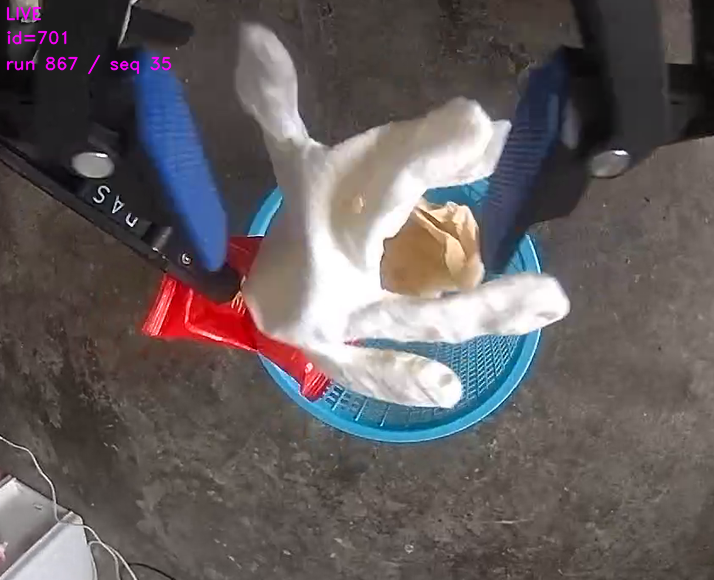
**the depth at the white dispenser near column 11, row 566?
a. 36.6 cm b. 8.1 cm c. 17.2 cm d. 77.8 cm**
d

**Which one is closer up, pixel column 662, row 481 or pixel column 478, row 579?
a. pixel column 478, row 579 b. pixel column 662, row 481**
b

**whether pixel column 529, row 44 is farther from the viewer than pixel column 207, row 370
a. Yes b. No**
b

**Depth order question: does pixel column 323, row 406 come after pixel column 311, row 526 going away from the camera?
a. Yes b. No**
b

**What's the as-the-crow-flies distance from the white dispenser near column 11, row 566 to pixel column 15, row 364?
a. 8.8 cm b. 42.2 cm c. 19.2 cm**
b

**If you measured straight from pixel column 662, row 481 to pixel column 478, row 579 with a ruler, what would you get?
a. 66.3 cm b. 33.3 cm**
b

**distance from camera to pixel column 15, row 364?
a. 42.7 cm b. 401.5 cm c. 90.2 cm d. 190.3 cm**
c

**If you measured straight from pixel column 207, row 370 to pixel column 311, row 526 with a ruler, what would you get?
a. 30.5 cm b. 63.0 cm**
a

